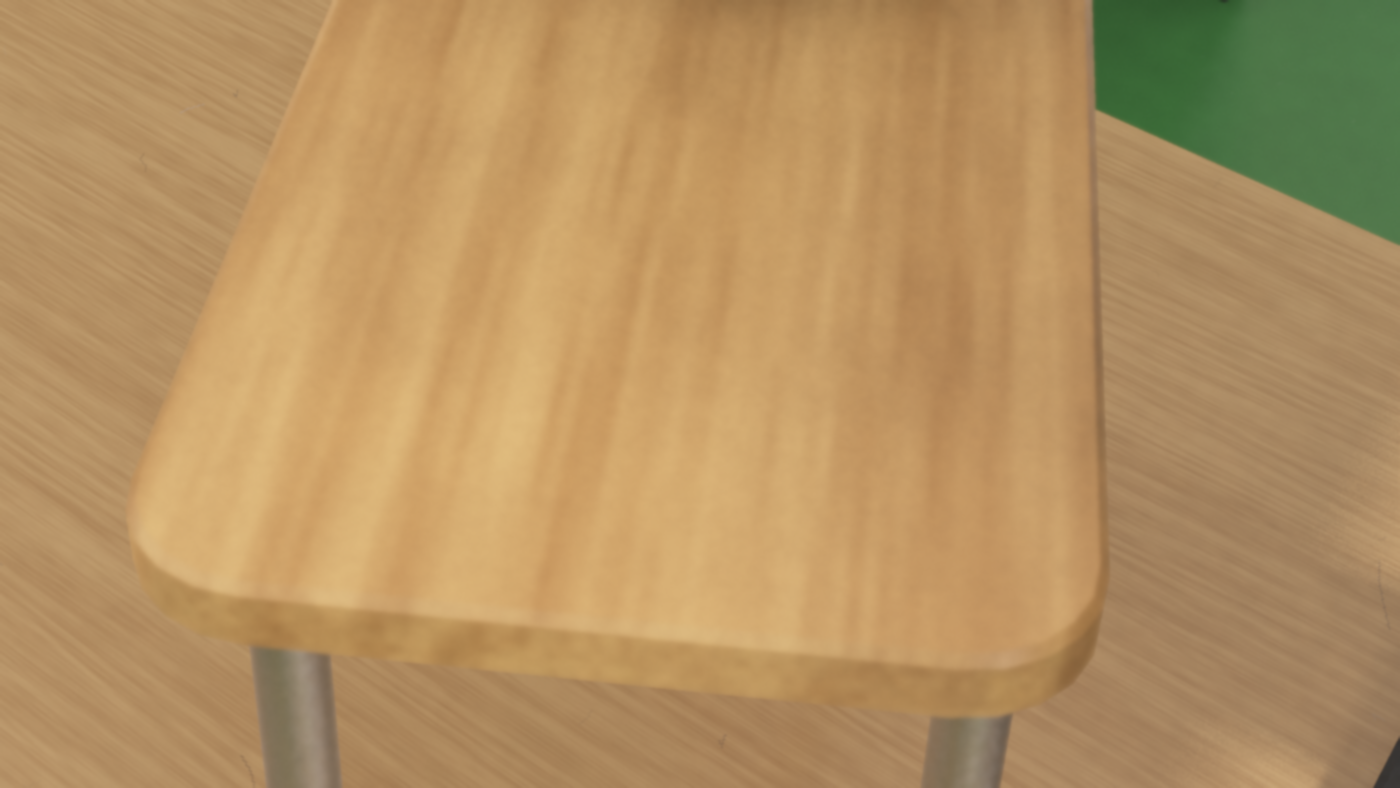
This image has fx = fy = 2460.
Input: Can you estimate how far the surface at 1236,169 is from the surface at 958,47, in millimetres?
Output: 1986
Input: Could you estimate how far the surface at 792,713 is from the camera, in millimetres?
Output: 492
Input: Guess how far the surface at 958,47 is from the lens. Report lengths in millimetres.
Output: 281
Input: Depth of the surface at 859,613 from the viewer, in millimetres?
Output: 211
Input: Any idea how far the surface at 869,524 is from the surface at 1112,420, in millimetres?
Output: 353
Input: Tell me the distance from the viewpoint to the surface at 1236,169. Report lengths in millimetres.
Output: 2207
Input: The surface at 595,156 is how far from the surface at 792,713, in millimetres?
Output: 248
